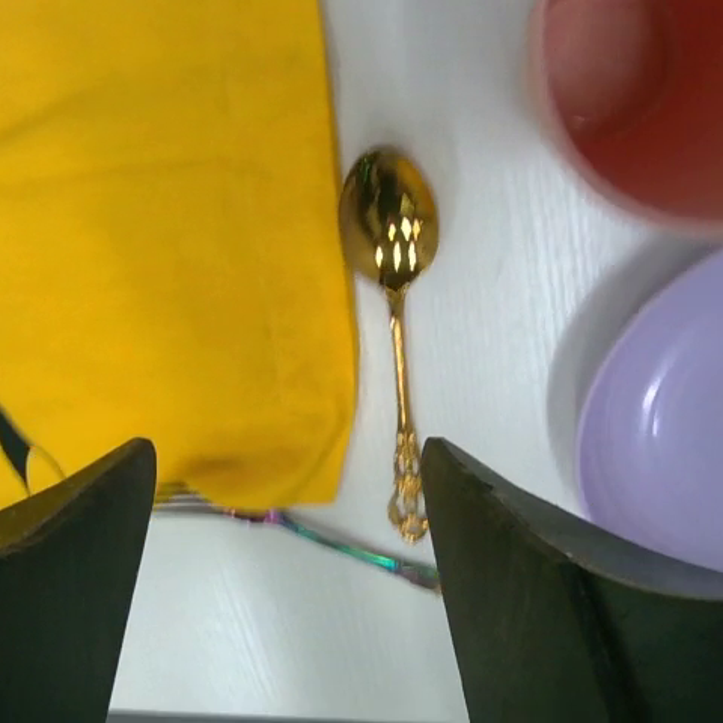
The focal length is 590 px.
Question: Depth to the pink cup, please. I need it in meters. Number only.
Answer: 0.224

Question: How far away does the purple plate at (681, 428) sit from the point where this was shot? I need it in meters. Number only.
Answer: 0.271

Question: my fingertips and the gold spoon, less than 0.3 meters apart? True or false?
Answer: true

Question: Does the pink cup appear on the right-hand side relative to the gripper? True or false?
Answer: true

Question: Measure the sideways offset of the purple plate from the jaws. I need it in meters. Number only. Use signs: + is left.
Answer: -0.180

